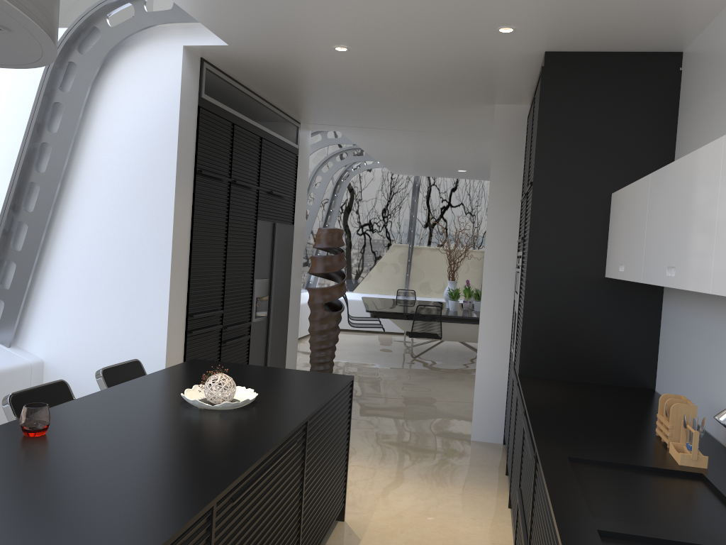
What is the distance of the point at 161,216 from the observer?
4.37m

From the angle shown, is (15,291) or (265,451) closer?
(265,451)

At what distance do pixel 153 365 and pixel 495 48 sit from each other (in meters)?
3.12

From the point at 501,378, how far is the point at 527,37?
2861 millimetres

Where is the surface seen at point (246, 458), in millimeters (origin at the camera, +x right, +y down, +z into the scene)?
(-397, 632, 2142)

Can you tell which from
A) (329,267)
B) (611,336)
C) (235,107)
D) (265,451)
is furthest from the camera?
(329,267)

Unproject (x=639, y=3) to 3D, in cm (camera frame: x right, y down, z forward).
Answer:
(137, -134, 313)

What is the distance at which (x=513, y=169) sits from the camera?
5.35m

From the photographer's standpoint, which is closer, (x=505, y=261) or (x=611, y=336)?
(x=611, y=336)

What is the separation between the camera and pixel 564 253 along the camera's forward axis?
12.9 ft

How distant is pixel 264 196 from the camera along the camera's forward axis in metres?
5.93

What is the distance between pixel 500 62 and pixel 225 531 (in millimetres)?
3446

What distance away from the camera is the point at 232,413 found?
8.81 ft

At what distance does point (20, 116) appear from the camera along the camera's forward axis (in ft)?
14.1

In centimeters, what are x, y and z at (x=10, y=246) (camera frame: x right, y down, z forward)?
(-255, -19, 454)

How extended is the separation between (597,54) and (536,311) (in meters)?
1.62

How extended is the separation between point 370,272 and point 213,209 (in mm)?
7589

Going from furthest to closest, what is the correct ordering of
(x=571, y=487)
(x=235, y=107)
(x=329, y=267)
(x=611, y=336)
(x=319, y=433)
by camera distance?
(x=329, y=267) → (x=235, y=107) → (x=611, y=336) → (x=319, y=433) → (x=571, y=487)

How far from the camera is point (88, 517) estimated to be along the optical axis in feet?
5.30

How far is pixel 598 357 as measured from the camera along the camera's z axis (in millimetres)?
3899

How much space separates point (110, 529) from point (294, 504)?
3.82 ft

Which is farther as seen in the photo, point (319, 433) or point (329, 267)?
point (329, 267)

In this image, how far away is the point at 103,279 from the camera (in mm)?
4478
